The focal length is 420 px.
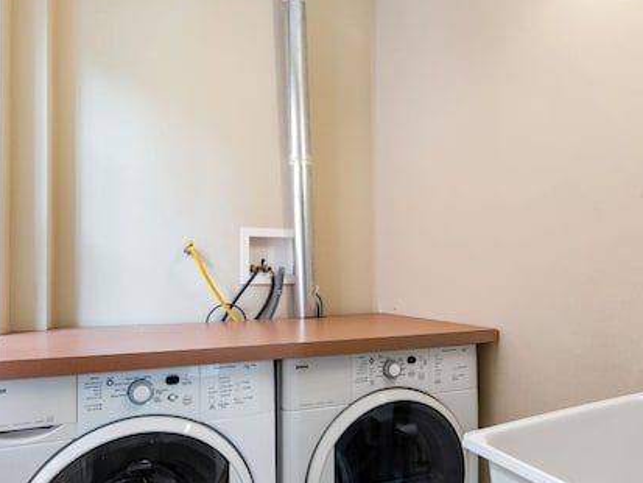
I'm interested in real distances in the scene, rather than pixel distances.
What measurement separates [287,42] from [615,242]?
5.01 ft

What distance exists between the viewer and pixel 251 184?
1.94 m

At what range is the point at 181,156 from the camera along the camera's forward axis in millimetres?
1841

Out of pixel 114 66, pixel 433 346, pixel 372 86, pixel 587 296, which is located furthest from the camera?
pixel 372 86

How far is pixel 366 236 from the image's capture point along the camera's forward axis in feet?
6.96

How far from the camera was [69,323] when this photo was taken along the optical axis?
1.67 meters

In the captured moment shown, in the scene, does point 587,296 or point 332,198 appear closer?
point 587,296

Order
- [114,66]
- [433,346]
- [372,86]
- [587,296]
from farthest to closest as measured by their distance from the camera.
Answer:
[372,86] → [114,66] → [433,346] → [587,296]

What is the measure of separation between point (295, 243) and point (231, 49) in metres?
0.91

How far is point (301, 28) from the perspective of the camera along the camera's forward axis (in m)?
1.89

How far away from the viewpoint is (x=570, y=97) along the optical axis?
3.68 feet

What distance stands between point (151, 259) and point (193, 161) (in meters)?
0.45

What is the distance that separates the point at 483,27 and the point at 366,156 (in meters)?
0.83

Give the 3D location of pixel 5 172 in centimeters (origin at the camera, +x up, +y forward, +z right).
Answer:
(23, 151, -107)

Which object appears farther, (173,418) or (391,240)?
(391,240)

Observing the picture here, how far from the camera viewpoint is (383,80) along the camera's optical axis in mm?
2092

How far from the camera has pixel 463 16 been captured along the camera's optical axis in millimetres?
1558

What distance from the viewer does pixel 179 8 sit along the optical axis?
189cm

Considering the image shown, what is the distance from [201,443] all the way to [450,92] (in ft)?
4.73

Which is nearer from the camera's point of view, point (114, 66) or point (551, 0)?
point (551, 0)

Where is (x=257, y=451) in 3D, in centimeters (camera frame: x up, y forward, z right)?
(-57, 112, -17)

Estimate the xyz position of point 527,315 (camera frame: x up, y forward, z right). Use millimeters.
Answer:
(-223, 1215, 616)

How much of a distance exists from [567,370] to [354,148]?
1.41 metres
